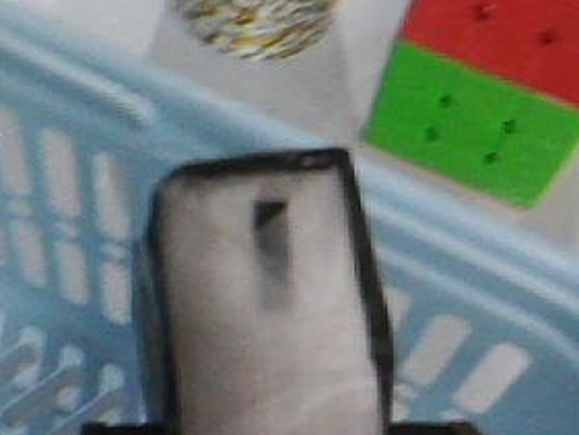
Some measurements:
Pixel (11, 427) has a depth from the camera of 16.4 in.
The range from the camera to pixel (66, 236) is 14.6 in.
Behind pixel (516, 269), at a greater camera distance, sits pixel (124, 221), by 2.7 in.
